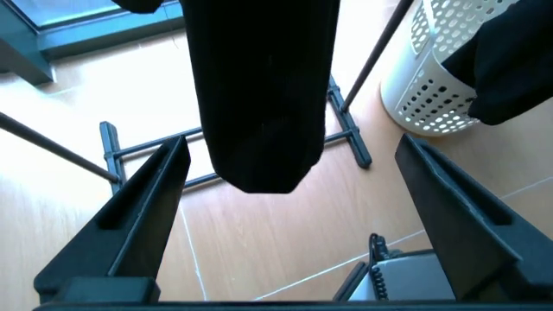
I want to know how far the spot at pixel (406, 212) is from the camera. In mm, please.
948mm
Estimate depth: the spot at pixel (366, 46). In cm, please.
116.0cm
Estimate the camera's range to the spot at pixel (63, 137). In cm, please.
96.9cm
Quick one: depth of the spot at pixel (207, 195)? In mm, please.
954mm
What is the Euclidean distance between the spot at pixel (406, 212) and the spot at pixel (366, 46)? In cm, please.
68.6cm
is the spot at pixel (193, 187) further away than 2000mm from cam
no
